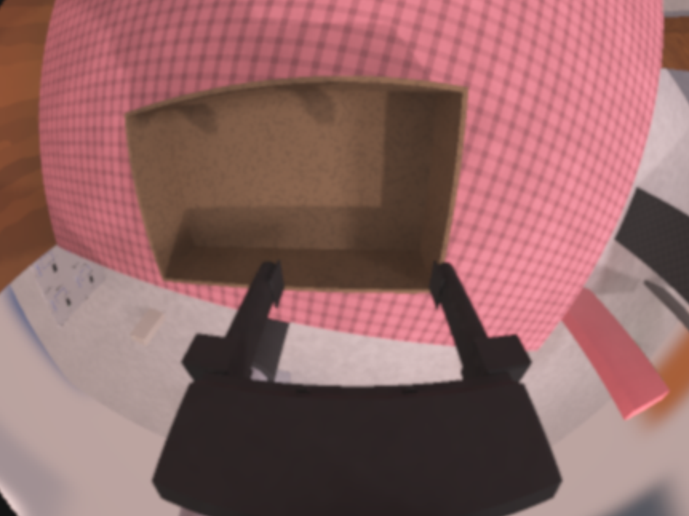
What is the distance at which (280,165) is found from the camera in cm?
23.6

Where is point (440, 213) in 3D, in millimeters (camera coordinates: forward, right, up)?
(203, 76, 35)

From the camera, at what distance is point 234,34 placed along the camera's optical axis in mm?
173

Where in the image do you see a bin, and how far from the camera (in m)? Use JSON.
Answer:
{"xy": [301, 181], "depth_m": 0.244}

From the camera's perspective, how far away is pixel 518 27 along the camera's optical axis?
0.149 meters

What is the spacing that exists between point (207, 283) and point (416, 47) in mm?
282

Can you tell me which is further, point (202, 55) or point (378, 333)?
point (378, 333)

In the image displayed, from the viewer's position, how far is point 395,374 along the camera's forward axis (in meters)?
1.549

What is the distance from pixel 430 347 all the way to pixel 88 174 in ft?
5.123

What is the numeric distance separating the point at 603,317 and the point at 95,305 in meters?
3.358

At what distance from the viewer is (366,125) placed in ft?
0.704

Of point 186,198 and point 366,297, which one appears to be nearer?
point 186,198

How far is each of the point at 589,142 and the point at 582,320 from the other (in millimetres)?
1107

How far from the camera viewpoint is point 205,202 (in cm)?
25.8

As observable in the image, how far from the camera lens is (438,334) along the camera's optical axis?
0.343 metres

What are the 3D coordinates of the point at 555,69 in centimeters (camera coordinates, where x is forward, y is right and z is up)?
(16.3, 20.9, 18.9)

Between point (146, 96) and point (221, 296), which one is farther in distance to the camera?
point (221, 296)

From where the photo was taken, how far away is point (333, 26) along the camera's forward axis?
17.1cm
